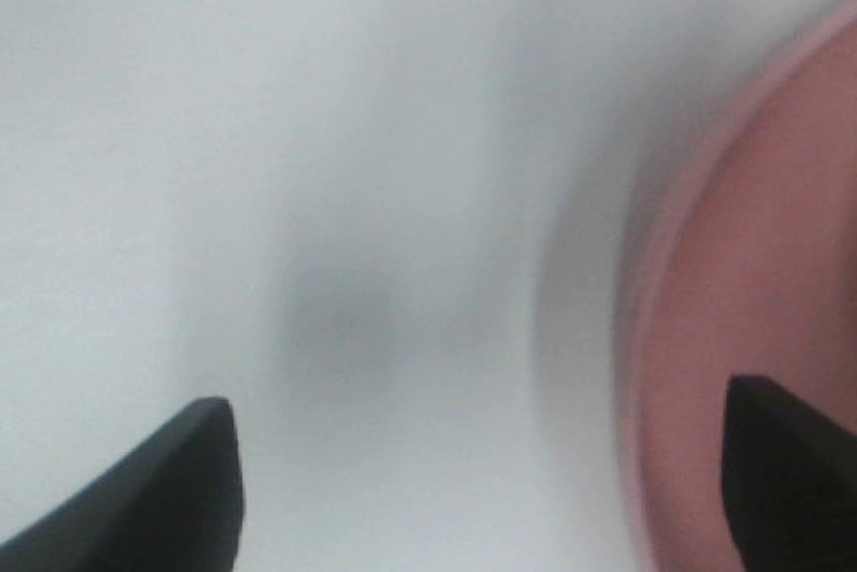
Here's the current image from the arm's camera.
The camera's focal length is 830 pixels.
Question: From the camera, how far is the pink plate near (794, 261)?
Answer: 0.188 m.

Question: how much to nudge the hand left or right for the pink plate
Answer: Right: 0.074 m.

